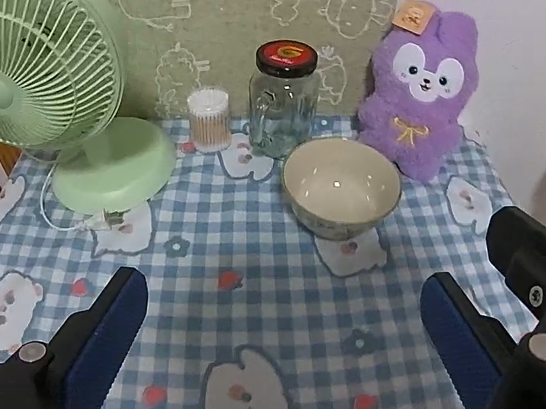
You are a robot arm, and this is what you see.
Which would the camera see as farther away: the green desk fan or the cream bowl? The cream bowl.
Which of the purple plush or the checked tablecloth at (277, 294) is the shorter distance from the camera? The checked tablecloth.
Give your best guess for how wide the cotton swab tub is. No need to be exact. Approx. 5 cm.
